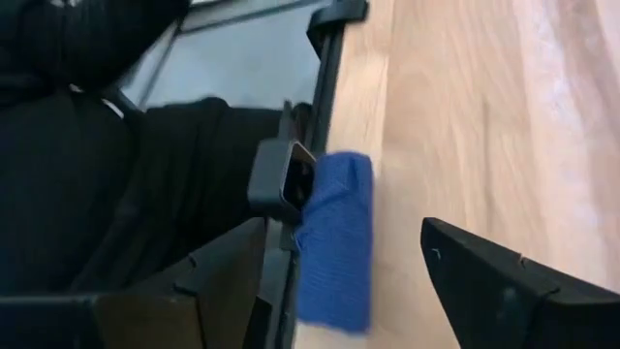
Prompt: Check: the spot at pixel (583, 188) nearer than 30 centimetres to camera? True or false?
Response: True

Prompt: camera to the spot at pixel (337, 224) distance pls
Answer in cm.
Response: It's 17.8 centimetres away.

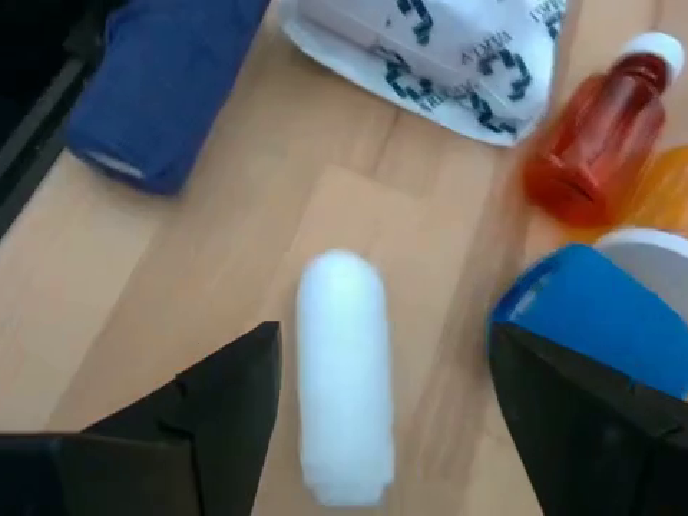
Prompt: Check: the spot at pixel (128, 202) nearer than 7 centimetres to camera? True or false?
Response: False

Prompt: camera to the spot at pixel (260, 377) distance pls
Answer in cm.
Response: It's 8.5 centimetres away.

